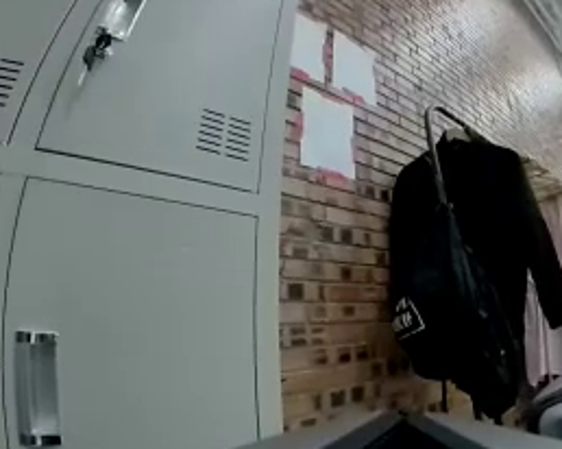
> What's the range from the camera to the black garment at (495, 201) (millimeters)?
859 millimeters
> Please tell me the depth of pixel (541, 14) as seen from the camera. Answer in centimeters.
373.6 centimeters
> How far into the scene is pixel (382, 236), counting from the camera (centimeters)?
108.7 centimeters
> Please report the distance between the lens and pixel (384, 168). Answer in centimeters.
119.0 centimeters
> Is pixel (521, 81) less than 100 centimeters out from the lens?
no
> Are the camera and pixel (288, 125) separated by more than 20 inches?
yes
